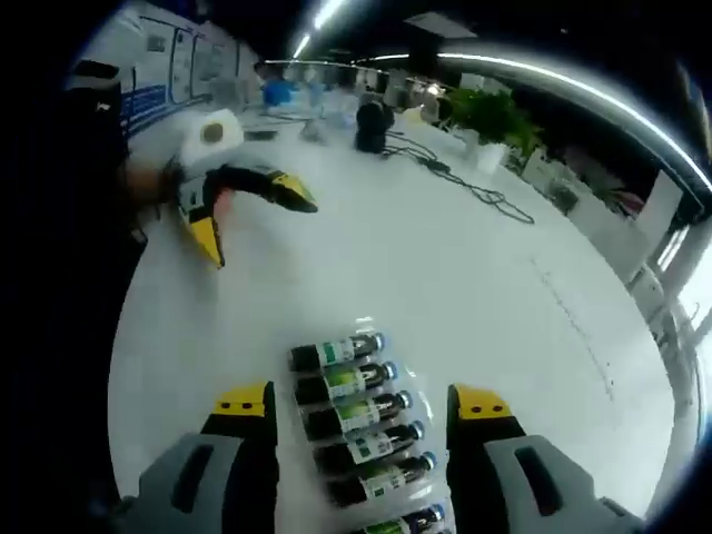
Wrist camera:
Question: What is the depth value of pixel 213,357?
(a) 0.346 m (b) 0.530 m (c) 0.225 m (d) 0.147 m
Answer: d

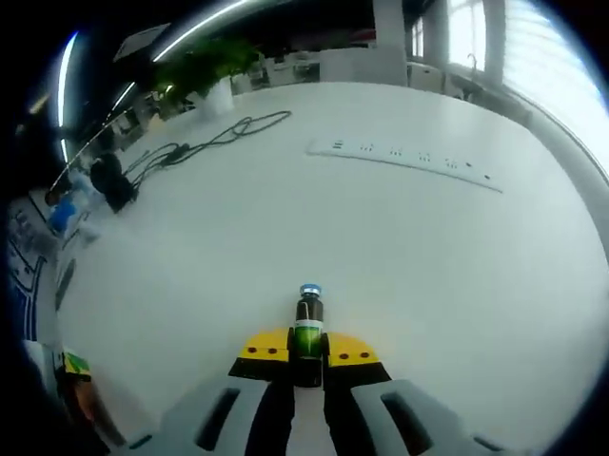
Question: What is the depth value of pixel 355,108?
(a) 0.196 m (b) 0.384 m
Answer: b

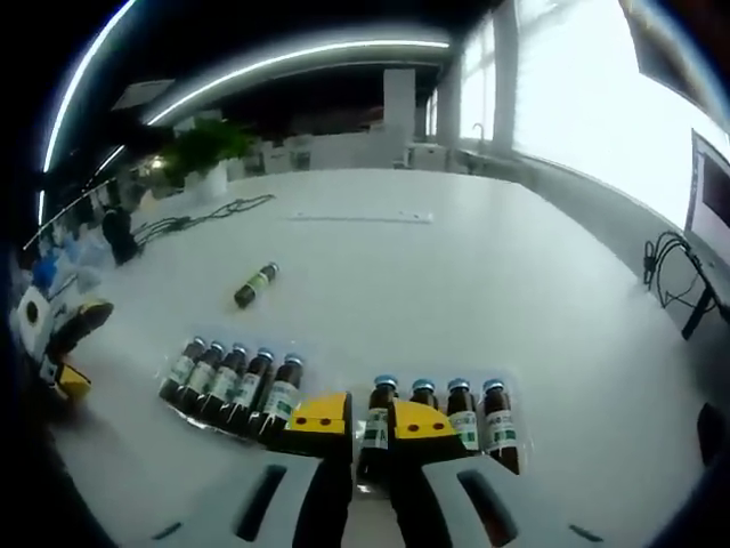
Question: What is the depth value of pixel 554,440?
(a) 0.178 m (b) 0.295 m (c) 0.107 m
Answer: c

